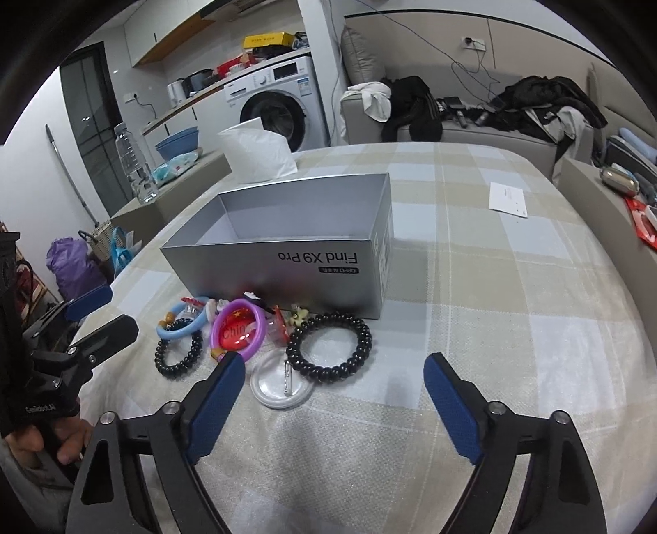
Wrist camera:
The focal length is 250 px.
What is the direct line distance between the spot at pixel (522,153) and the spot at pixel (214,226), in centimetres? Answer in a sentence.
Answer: The spot at pixel (522,153) and the spot at pixel (214,226) are 130.1 cm apart.
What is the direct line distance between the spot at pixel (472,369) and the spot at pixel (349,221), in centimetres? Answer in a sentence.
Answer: The spot at pixel (472,369) and the spot at pixel (349,221) are 16.2 cm apart.
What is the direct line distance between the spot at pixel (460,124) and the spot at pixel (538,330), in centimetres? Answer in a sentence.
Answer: The spot at pixel (460,124) and the spot at pixel (538,330) are 124.9 cm apart.
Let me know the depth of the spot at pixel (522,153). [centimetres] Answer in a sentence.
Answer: The spot at pixel (522,153) is at a depth of 83.2 cm.
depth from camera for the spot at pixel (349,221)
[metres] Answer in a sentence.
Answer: The spot at pixel (349,221) sits 0.227 m from the camera.
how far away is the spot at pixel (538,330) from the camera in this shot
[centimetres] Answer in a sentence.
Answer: The z-distance from the camera to the spot at pixel (538,330) is 13.0 cm.
